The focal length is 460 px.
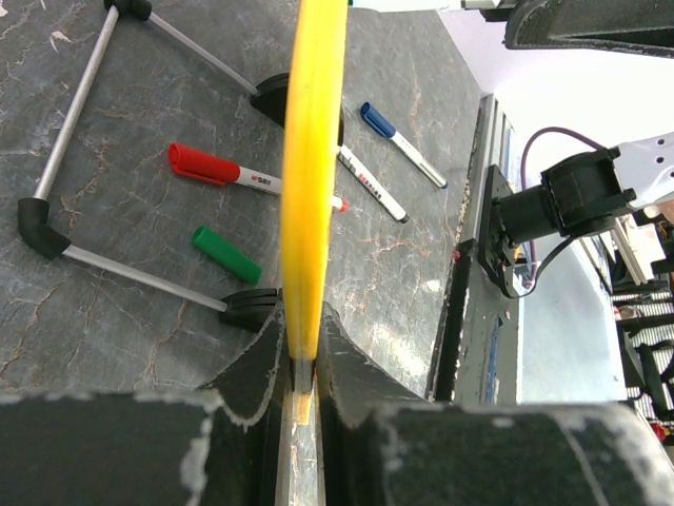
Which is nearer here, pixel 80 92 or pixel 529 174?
pixel 80 92

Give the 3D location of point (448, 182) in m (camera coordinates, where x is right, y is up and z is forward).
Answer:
(0.120, 0.076, 0.506)

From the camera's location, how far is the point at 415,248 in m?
0.42

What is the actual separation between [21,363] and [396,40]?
0.50 meters

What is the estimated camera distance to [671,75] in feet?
2.34

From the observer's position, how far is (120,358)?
7.41 inches

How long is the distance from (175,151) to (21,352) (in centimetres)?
12.0

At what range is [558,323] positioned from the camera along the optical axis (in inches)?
27.28

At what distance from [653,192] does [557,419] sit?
529 millimetres

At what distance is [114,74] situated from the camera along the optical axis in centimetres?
22.5

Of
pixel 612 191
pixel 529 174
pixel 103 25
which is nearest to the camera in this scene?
pixel 103 25

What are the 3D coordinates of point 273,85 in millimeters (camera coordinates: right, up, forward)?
(-41, 107, 289)

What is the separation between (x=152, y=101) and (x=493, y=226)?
0.43m

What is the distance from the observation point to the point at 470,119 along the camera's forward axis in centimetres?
65.6

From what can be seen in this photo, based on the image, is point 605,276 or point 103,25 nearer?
point 103,25

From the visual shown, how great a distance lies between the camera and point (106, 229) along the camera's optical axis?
199mm

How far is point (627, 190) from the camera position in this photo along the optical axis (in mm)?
477

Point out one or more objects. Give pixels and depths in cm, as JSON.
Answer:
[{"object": "green cap", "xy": [225, 255], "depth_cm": 24.0}]
